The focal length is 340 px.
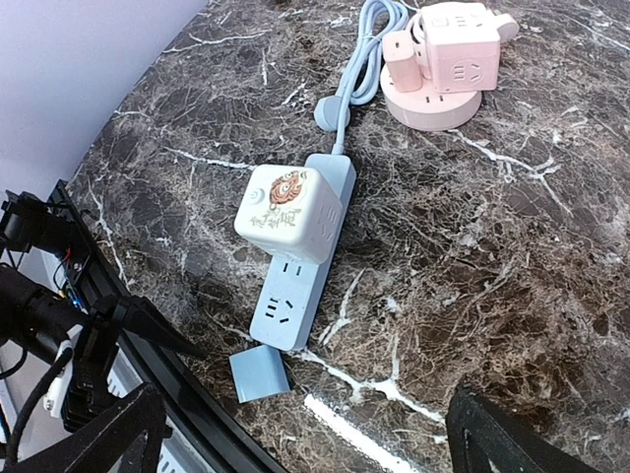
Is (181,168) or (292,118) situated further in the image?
(181,168)

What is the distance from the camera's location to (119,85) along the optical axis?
604 millimetres

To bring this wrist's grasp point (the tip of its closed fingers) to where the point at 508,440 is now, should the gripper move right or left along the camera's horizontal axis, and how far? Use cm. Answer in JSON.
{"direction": "right", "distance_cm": 4.7}

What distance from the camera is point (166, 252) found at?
37.7 cm

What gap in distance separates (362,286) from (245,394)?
0.433ft

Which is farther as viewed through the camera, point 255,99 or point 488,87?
point 255,99

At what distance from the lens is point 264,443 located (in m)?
0.258

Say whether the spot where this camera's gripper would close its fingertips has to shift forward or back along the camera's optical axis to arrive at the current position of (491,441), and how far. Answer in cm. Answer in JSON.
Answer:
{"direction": "back", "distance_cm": 2.8}

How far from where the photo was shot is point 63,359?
0.198m

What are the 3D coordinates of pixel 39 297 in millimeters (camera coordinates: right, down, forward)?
(-221, 49, 217)

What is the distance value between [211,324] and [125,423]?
0.841 ft

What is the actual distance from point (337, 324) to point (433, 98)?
21.7 cm

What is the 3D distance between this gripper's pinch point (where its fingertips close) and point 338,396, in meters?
0.176

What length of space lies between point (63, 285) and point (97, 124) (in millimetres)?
361

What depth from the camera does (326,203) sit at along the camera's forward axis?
23.6 centimetres

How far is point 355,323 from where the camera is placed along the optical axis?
0.266 m

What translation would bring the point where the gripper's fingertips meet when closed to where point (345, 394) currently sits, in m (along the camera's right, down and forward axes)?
(0.031, 0.073, 0.155)

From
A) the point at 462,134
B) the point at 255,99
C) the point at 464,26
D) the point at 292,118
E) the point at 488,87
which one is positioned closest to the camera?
the point at 464,26

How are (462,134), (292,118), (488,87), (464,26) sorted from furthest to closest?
(292,118), (462,134), (488,87), (464,26)

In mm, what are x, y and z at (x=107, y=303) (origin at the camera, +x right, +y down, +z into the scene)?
(-158, 52, 234)

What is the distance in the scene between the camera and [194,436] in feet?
0.932

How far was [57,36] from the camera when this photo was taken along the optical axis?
449 millimetres

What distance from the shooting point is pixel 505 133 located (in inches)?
10.44

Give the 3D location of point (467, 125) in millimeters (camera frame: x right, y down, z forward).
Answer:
(152, -106, 283)

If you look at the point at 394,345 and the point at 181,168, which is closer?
the point at 394,345

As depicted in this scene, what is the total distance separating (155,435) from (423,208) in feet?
0.839

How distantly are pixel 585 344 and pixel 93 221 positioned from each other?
64.0 cm
